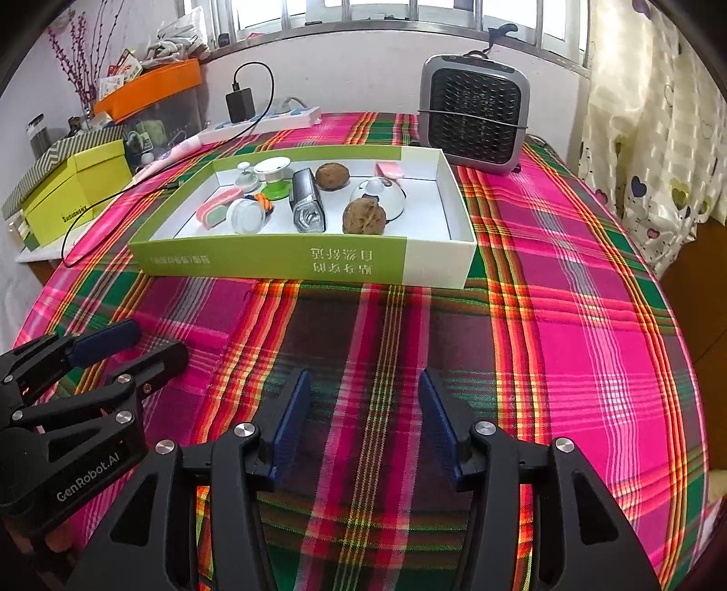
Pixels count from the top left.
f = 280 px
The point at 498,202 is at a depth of 23 cm.
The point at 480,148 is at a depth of 24 cm.
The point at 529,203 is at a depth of 23 cm.
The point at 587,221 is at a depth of 22 cm.
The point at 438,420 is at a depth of 9 cm.
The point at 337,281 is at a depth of 16 cm.
